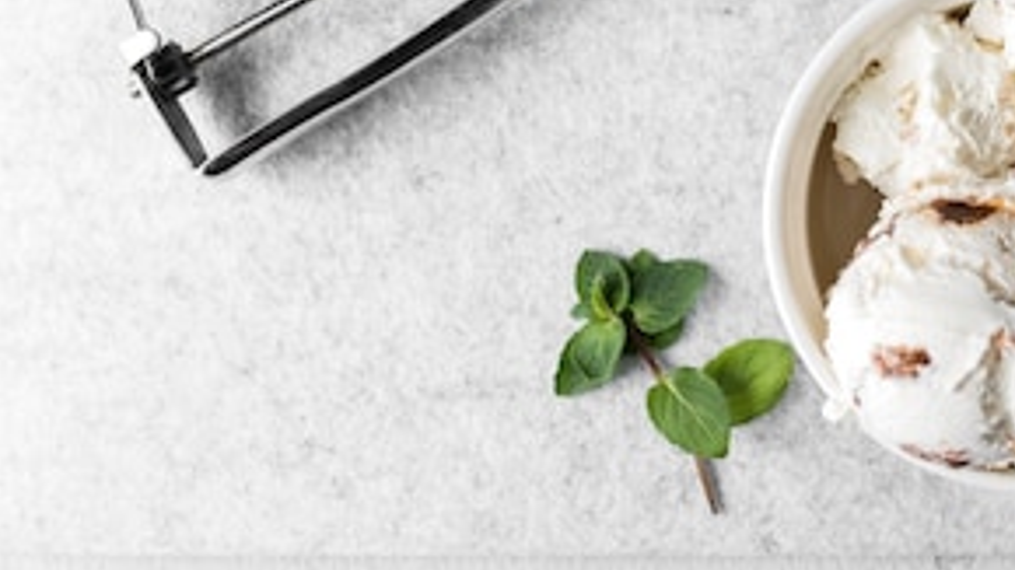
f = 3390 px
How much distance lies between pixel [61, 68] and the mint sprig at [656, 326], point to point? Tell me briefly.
Looks like 13.2 centimeters.

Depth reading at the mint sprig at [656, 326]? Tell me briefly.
Looks like 68.3 centimeters.

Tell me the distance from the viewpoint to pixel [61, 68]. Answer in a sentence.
Pixel [61, 68] sits about 68.9 centimeters away.

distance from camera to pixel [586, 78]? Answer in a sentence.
It's roughly 68.6 centimeters from the lens.

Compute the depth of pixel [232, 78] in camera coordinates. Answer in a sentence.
The camera is 68.8 centimeters from pixel [232, 78].

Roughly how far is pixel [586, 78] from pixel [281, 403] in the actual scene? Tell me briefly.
About 9.1 centimeters.

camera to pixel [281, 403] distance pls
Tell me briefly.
Close to 69.1 centimeters.

